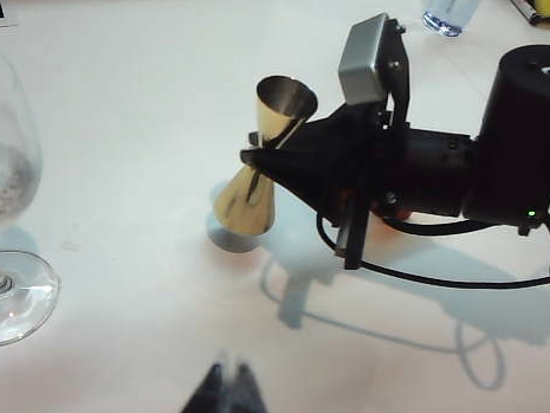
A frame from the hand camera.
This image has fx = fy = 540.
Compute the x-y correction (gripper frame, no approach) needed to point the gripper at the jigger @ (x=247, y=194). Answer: left by 0.8 inches, down by 5.5 inches
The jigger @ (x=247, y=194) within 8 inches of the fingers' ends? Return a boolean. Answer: false
